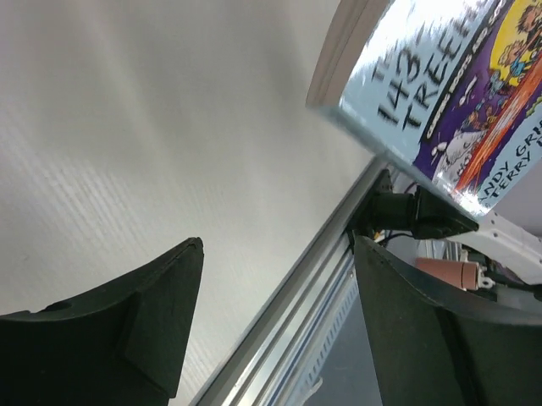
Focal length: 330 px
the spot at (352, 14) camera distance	12.8 cm
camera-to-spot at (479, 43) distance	15.6 cm
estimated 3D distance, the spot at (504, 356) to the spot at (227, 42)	28.6 cm
